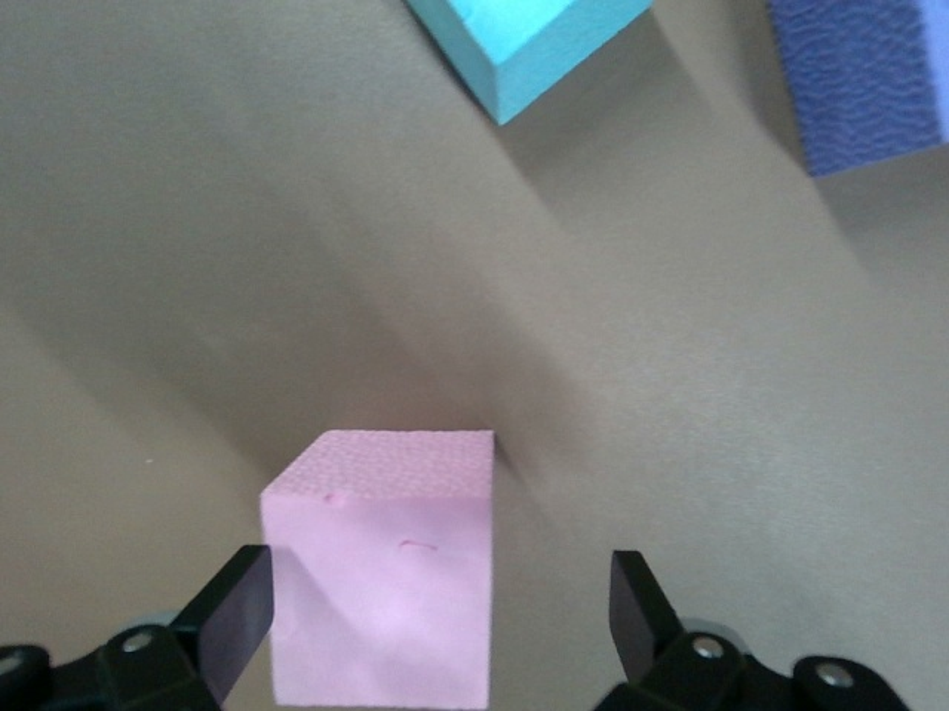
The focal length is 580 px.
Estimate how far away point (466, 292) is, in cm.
19.3
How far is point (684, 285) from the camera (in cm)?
18.9
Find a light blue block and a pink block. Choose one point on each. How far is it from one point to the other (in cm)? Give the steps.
Light blue block: pixel (512, 48), depth ≈ 12.4 cm
Pink block: pixel (377, 519), depth ≈ 14.6 cm
Gap across the image ≈ 11.3 cm
Depth gap = 14.6 − 12.4 = 2.2 cm
Straight-line distance = √(gap across the image² + depth gap²) = √(11.3² + 2.2²) = 11.5 cm
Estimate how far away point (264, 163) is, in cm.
18.9
